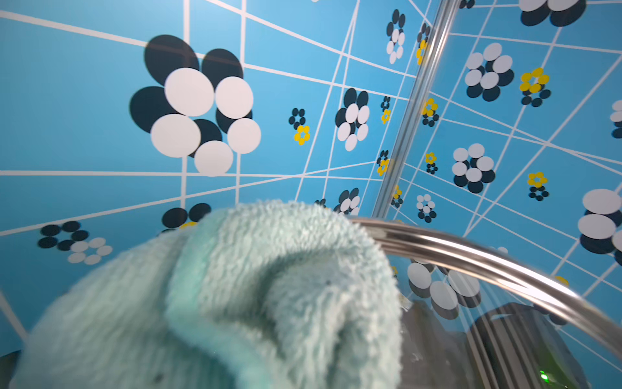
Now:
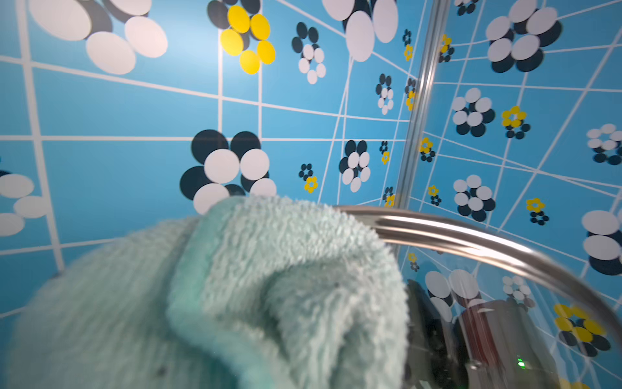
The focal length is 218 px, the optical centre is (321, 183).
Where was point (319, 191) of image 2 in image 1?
[311, 145]
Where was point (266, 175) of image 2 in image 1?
[249, 115]
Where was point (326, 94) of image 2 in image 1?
[329, 22]
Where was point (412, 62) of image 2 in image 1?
[431, 2]
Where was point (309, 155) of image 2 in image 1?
[303, 99]
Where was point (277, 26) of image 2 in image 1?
out of view
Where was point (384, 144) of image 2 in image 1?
[386, 100]
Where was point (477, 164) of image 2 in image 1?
[483, 132]
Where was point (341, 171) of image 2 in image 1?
[337, 124]
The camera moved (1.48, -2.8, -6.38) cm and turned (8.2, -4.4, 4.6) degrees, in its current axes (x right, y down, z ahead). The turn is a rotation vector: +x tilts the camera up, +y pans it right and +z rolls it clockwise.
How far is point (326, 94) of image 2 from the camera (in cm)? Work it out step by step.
In image 1: (329, 22)
Lens distortion: small, but non-square pixels can throw off triangulation
Depth: about 47.9 cm
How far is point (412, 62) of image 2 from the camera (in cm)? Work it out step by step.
In image 1: (431, 2)
Lens distortion: small, but non-square pixels can throw off triangulation
Depth: about 63.0 cm
